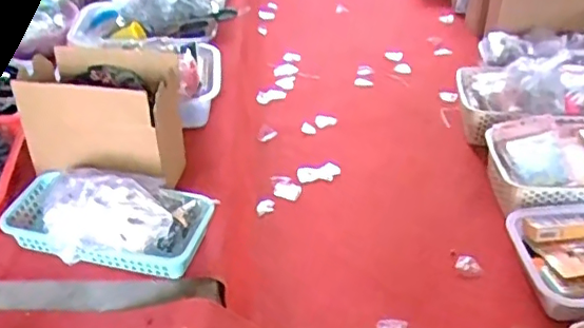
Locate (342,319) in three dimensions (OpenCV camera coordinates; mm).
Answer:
(77, 238, 933)

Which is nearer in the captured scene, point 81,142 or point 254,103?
point 81,142

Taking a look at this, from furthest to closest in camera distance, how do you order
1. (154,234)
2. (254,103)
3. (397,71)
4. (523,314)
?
(397,71) → (254,103) → (523,314) → (154,234)

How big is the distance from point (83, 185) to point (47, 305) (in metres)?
0.16

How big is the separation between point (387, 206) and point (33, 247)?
61.1 centimetres

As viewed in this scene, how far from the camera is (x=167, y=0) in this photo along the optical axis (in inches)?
50.26

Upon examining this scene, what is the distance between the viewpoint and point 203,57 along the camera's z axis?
3.675ft

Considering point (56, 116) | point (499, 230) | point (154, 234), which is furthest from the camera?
point (499, 230)

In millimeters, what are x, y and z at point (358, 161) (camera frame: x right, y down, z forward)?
(139, -4, 1265)

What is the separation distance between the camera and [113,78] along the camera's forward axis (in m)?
0.91

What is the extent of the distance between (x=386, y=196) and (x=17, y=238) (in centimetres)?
64.0

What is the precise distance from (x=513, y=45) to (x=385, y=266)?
2.236 ft

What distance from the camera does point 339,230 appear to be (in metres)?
1.09

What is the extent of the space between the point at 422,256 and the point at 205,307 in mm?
467

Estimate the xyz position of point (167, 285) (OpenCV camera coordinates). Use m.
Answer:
(-0.160, 0.155, 0.777)

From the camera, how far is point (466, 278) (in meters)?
1.02

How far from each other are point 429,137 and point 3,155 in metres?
0.81

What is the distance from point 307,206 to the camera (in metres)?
1.16

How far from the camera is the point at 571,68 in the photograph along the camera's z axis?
4.387 ft

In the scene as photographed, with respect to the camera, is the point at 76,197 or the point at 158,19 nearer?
the point at 76,197

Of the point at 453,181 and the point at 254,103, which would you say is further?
the point at 254,103

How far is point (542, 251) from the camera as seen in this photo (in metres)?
0.98

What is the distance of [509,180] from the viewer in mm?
1071
